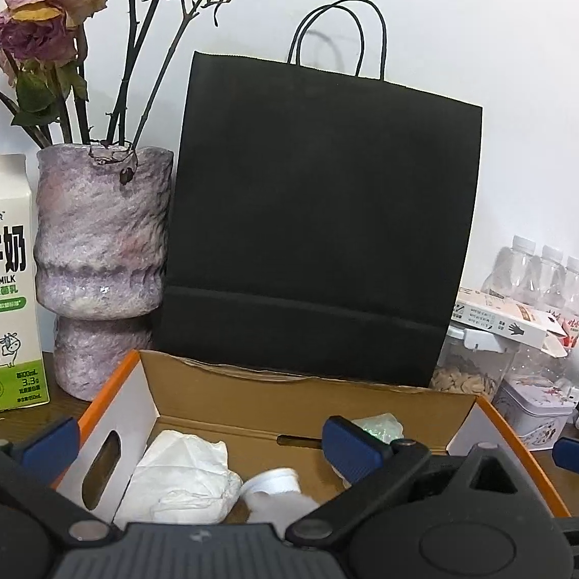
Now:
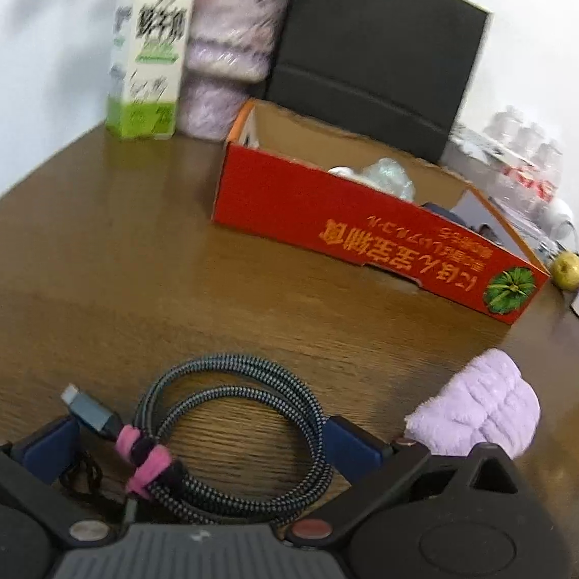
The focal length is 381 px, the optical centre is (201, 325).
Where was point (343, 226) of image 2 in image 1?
out of view
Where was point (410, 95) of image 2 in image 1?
[380, 289]
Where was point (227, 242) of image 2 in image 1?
out of view
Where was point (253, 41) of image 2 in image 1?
[124, 257]
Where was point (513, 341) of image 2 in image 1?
out of view
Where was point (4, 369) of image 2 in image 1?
out of view
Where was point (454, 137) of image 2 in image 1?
[453, 328]
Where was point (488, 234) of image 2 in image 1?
hidden
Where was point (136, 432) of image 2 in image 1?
out of view
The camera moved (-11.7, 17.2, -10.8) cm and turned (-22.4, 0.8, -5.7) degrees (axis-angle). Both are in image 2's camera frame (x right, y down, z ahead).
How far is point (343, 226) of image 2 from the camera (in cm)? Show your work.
Same point in image 1: out of view, so can't triangulate
Depth by eye ≈ 27.4 cm
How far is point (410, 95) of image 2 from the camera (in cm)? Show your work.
Same point in image 1: (380, 289)
Lens distortion: too large to triangulate
Depth by eye ≈ 36.8 cm
